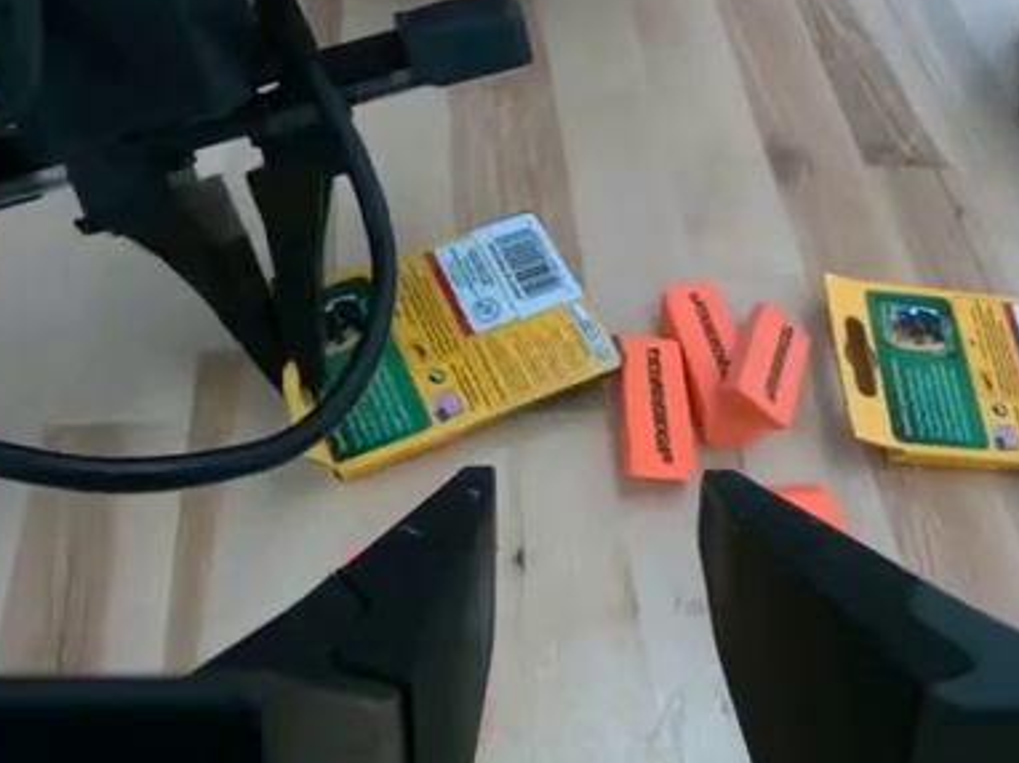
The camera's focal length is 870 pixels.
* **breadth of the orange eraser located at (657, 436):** 22 mm.
